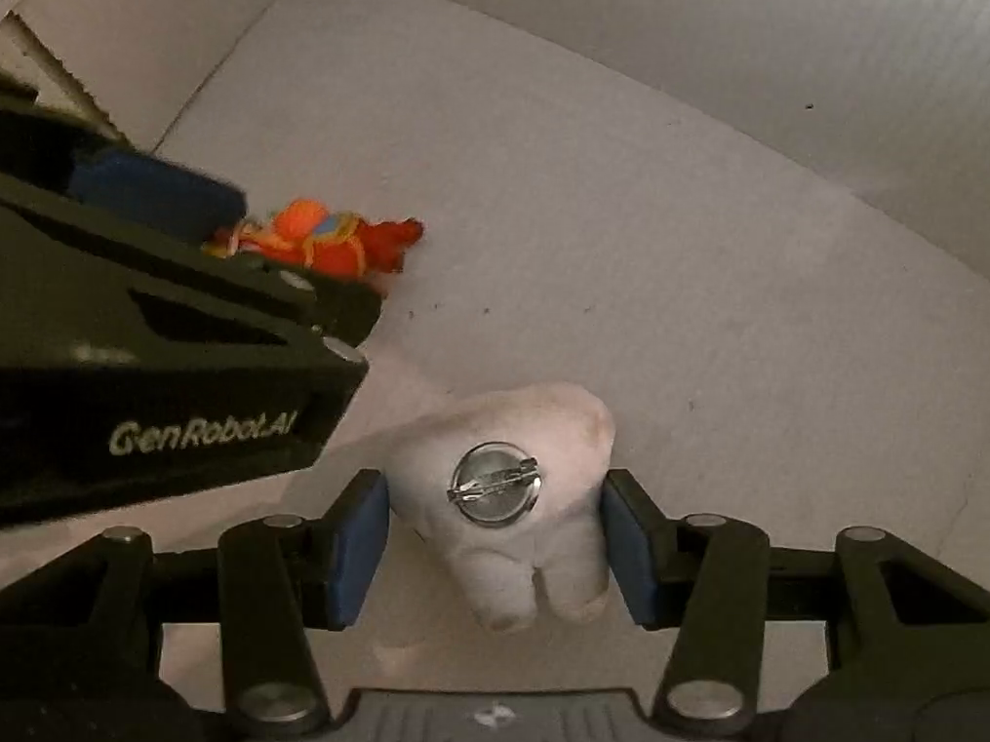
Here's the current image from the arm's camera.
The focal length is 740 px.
[request] What gripper opening do I need for the round metal pin-back badge at (509, 502)? Report lengths in m. Just the number.
[reply] 0.014
[request] Camera distance of the round metal pin-back badge at (509, 502)? Report lengths in m. Just the number.
[reply] 0.117
